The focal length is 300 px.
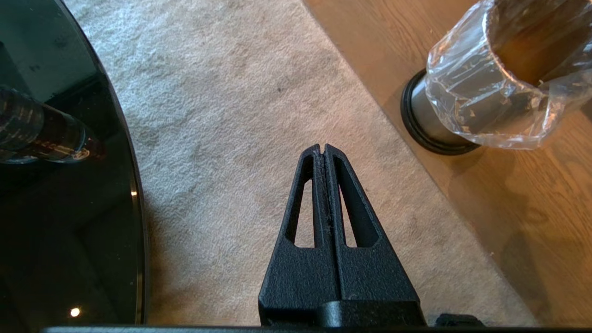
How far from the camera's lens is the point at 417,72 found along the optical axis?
29.46 inches

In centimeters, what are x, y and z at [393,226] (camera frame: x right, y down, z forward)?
(22.3, 11.8, 69.7)

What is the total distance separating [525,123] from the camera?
430mm

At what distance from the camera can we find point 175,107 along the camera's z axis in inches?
28.69

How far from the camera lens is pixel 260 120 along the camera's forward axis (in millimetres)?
729

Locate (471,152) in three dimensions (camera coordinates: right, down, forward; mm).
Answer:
(425, -54, 736)

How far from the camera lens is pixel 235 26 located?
0.77m

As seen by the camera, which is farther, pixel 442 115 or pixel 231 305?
pixel 231 305

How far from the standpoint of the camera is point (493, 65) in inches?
17.22

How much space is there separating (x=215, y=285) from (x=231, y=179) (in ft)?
0.77

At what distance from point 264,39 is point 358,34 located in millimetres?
242

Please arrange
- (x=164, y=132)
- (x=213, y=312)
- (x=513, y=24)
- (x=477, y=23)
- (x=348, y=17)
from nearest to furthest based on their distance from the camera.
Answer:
(x=477, y=23) < (x=513, y=24) < (x=213, y=312) < (x=164, y=132) < (x=348, y=17)

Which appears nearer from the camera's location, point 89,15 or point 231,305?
point 231,305

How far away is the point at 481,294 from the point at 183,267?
26.06 inches

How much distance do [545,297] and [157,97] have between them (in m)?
1.01

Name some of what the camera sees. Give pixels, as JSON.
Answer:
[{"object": "glossy black tabletop", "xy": [70, 208]}]

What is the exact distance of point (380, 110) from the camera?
2.447 ft

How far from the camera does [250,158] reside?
712 millimetres
